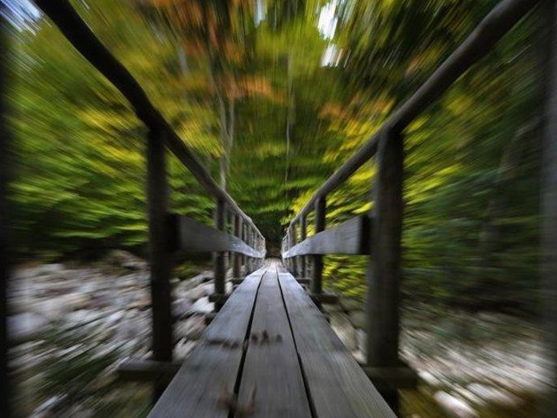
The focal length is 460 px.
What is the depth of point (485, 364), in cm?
216.0
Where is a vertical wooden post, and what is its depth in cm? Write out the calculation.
Location: (385, 259)
Opposite edges: (389, 403), (391, 131)
Size in the image = √((391 - 389)² + (403 - 131)²) = 272 px
Real size ≈ 108.0 cm
Distance = focal length × real size / size in the image = 460 × 108.0 / 272 = 182.6 cm
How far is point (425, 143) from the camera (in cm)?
203.1
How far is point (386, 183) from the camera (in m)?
1.85
